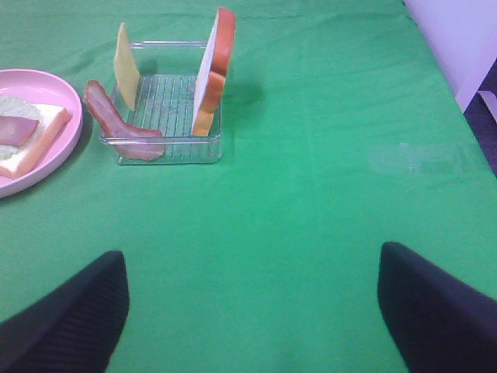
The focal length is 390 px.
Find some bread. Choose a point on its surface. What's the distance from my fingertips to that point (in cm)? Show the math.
Where the fingertips would meet: pixel (249, 274), depth ~ 12.0 cm
Bread: pixel (21, 162), depth ~ 43.0 cm
Forward = object depth - fingertip depth = 43.0 - 12.0 = 31.0 cm
Right of the fingertips ~ -24.9 cm
Down from the fingertips ~ -4.2 cm
Distance = sqrt(forward**2 + right**2 + down**2) = sqrt(31.0**2 + (-24.9)**2 + (-4.2)**2) = 40.0 cm
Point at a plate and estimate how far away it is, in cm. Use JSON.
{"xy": [35, 85], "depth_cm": 52.3}
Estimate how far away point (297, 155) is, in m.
0.475
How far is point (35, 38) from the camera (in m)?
0.618
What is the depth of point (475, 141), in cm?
49.5
